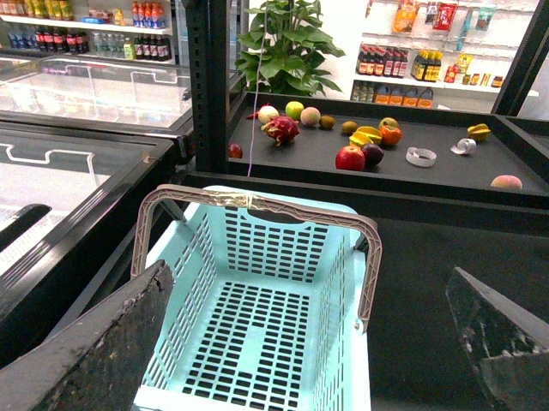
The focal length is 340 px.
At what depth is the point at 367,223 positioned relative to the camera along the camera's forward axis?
1.219 ft

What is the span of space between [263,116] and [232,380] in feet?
3.583

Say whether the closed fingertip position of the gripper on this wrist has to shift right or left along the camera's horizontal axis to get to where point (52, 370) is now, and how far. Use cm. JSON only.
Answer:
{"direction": "left", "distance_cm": 4.9}

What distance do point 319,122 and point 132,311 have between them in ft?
4.883

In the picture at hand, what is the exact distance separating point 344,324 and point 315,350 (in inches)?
6.81

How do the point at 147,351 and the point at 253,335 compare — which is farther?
the point at 253,335

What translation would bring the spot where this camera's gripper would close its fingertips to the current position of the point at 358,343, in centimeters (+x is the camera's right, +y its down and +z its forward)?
(8.4, 13.1, 27.9)

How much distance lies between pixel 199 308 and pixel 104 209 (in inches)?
9.81

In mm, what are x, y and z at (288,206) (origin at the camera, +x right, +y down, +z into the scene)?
(16, -4, 367)

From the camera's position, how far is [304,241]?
2.182ft

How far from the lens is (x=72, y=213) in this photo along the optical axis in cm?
60.7

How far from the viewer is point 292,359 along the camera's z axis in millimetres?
564

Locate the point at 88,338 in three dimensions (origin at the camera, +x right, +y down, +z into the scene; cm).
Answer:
(-3.6, 2.5, 6.7)

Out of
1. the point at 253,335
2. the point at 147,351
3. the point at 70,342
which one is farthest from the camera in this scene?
the point at 253,335

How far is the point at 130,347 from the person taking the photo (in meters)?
0.079

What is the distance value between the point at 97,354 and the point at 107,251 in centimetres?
60.0

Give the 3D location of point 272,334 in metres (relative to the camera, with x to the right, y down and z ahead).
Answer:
(-0.002, 0.220, 0.605)

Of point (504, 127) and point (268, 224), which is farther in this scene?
point (504, 127)

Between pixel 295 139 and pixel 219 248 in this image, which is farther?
pixel 295 139

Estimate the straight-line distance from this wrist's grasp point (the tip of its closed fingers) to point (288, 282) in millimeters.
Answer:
615

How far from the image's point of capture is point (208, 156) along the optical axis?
36.32 inches

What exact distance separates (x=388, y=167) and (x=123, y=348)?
1233mm

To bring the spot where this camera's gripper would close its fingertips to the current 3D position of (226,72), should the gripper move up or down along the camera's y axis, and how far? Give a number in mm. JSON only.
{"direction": "up", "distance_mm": 349}

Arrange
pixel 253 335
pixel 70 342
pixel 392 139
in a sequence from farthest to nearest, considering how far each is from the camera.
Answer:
pixel 392 139 → pixel 253 335 → pixel 70 342

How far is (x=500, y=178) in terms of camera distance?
1.085 meters

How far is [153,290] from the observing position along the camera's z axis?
0.087 metres

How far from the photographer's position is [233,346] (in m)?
0.578
